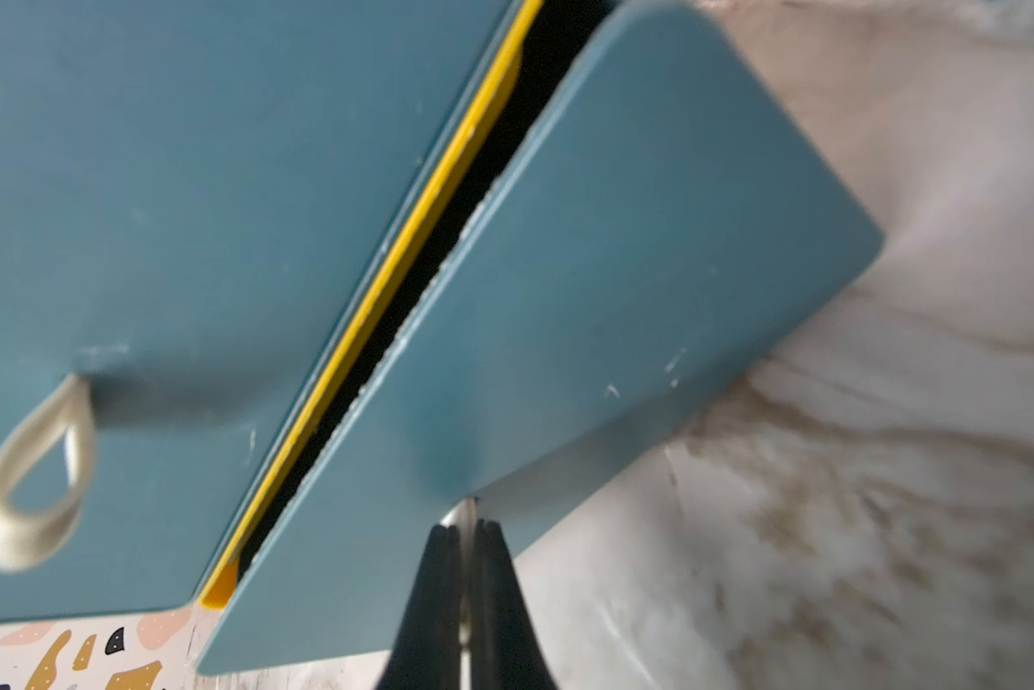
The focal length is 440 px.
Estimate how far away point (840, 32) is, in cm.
9.5
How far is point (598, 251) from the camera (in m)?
0.061
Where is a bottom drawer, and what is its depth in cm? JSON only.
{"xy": [594, 282], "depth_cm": 6.5}
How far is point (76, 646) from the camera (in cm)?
53.2
